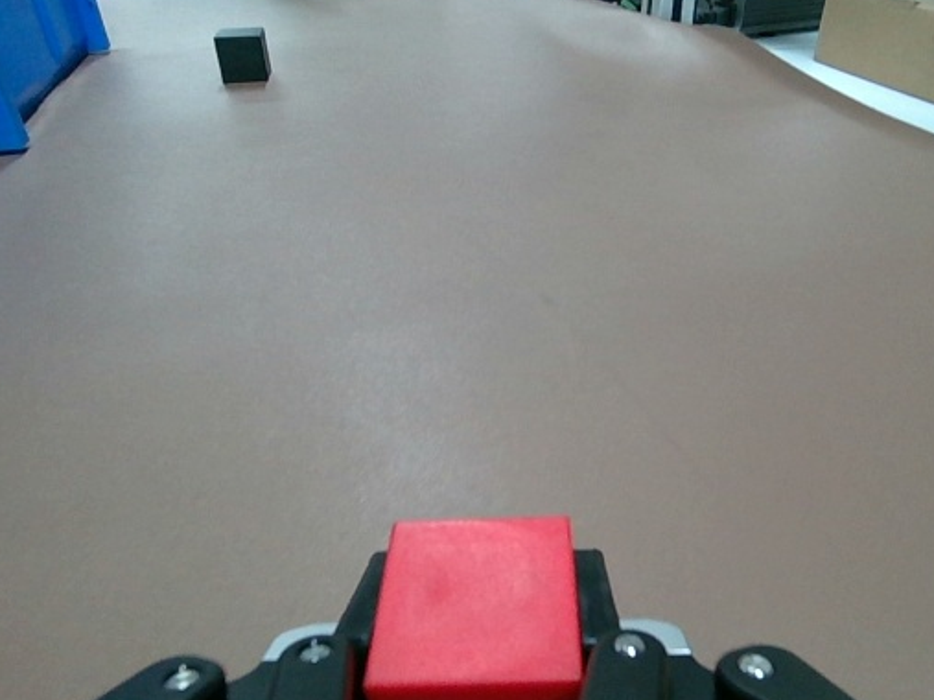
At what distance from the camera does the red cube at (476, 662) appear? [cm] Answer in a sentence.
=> The distance from the camera to the red cube at (476, 662) is 10.9 cm.
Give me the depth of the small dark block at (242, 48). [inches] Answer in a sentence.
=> The camera is separated from the small dark block at (242, 48) by 21.8 in.
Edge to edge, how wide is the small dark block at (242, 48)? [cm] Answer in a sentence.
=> The breadth of the small dark block at (242, 48) is about 3.8 cm.
